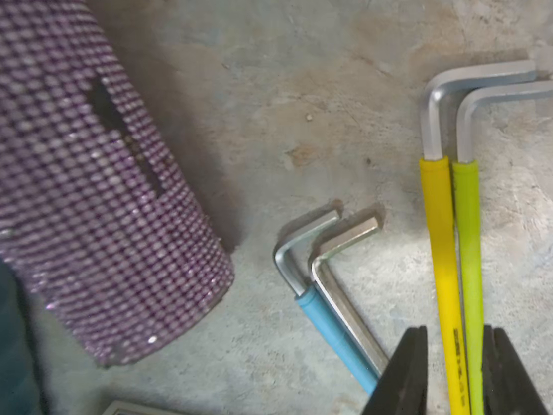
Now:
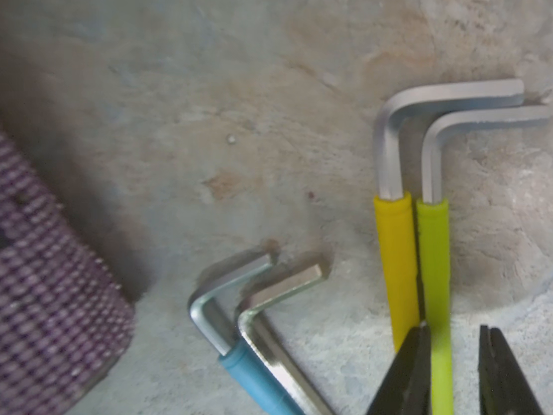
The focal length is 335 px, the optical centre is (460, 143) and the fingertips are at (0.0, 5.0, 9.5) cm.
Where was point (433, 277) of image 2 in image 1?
[466, 229]
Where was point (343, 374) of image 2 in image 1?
[392, 317]
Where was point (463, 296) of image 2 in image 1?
[490, 246]
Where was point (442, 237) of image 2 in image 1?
[473, 194]
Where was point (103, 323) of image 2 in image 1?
[217, 261]
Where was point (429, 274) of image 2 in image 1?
[463, 226]
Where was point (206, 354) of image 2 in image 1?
[282, 299]
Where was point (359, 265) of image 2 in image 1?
[405, 220]
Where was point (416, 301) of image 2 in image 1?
[453, 250]
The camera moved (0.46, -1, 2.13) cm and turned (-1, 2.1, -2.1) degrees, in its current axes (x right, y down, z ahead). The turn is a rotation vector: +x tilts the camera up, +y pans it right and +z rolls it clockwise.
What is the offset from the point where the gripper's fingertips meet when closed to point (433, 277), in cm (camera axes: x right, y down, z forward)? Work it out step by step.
Match in image 1: (466, 229)
Lens distortion: small
With the camera's turn undone = (466, 229) rotated by (1, -2.1, 2.1) degrees = (451, 223)
Disparity in y = 223 - 277 = -54 px
Pixels from centre = 223 - 143 = 80 px
Depth = (focal length * move down - pixels from centre * move ahead) / disparity = (335 * (-1) - 80 * 2.13) / (-54) = (-335 - 170.4) / (-54) = -505.4 / (-54) = 9.4 cm
Right of the camera ~ -0.7 cm
Down from the camera ~ 3.5 cm
From the fingertips = (right, down, depth) - fingertips = (-0.7, 3.5, 9.4) - (0.0, 5.0, 9.5) = (-0.7, -1.5, -0.1) cm
Would closing now pinch that exact spot? maybe
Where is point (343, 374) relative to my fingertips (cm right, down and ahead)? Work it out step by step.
Match in image 1: (392, 317)
Lens distortion: small
With the camera's turn undone = (392, 317) rotated by (1, -2.1, 2.1) degrees = (374, 308)
Disparity in y = 308 - 374 = -66 px
Pixels from centre = 308 - 143 = 165 px
Depth = (focal length * move down - pixels from centre * move ahead) / disparity = (335 * (-1) - 165 * 2.13) / (-66) = (-335 - 351.45) / (-66) = -686.45 / (-66) = 10.4 cm
Right of the camera ~ -3.6 cm
Down from the camera ~ 6.7 cm
From the fingertips = (right, down, depth) - fingertips = (-3.6, 6.7, 10.4) - (0.0, 5.0, 9.5) = (-3.6, 1.7, 0.9) cm
Would closing now pinch that exact spot? no
